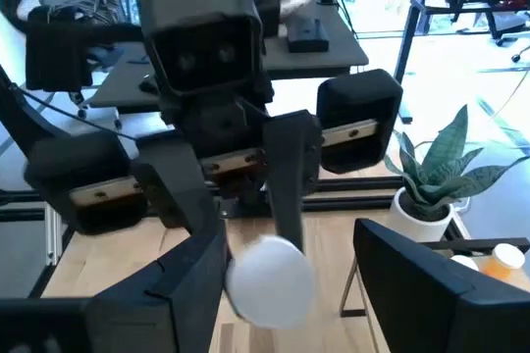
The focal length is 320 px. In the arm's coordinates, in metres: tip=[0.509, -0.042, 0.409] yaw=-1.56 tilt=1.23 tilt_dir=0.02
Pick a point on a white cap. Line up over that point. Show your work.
White cap: pixel (510, 256)
Going straight down, the gripper lands: below the picture
Offset right in the picture ≈ 0.237 m
Offset up in the picture ≈ 0.127 m
Picture right, in the arm's axes = (cos(yaw), sin(yaw)) = (cos(-1.56), sin(-1.56)) = (0.011, -1.000)
Picture up, in the arm's axes = (-sin(yaw), cos(yaw)) = (1.000, 0.011)
Move = offset right * picture right + offset up * picture up = 0.237 * (0.011, -1.000) + 0.127 * (1.000, 0.011) = (0.130, -0.236) m
New position = tip + move = (0.509, -0.042) + (0.130, -0.236) = (0.639, -0.278) m
Length of the move = sqrt(0.130^2 + (-0.236)^2) = 0.269 m
Lined up before the move (within 0.02 m)? 0.269 >= 0.02, so no
